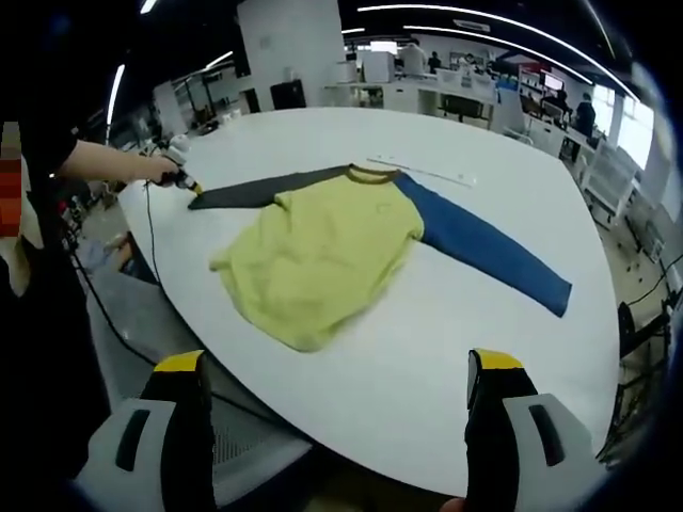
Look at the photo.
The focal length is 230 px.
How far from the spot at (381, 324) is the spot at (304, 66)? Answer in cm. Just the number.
313
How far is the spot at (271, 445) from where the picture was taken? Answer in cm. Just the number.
18
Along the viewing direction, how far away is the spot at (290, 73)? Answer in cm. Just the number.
215
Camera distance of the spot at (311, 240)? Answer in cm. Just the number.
38
